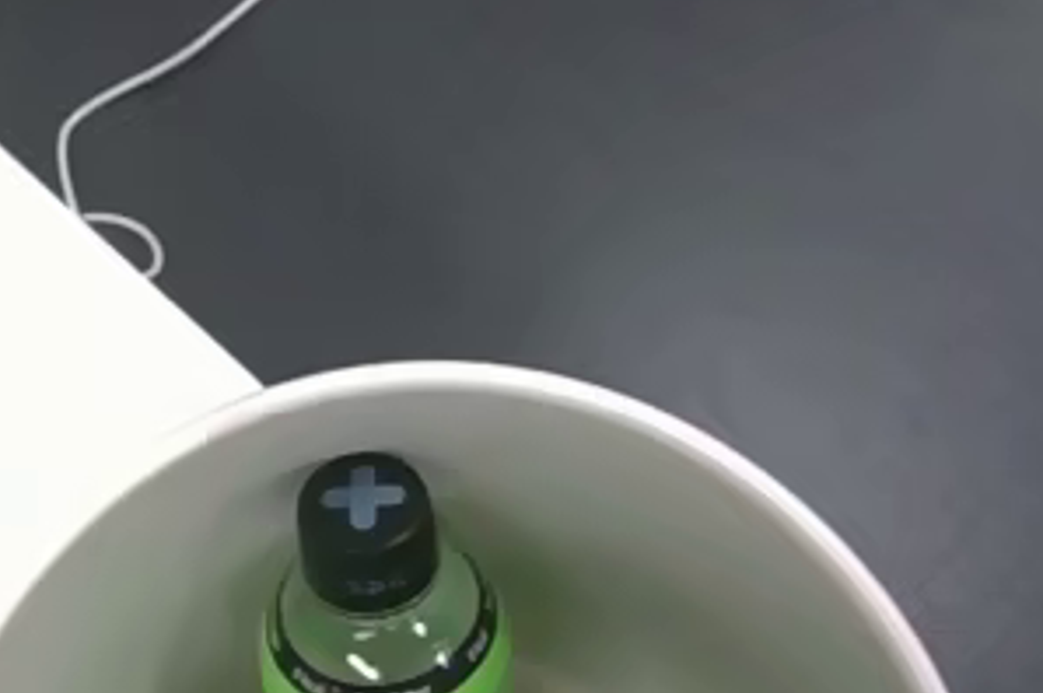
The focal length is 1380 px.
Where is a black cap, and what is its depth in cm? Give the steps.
Pixel: (358, 533)
Endpoints: (367, 453), (367, 610)
Size in the image = 610 - 453 = 157 px
Real size ≈ 3.5 cm
Depth = focal length × real size / size in the image = 1380 × 3.5 / 157 = 30.8 cm
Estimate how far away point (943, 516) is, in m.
1.188
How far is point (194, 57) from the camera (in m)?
1.410
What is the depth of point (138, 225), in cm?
135.1
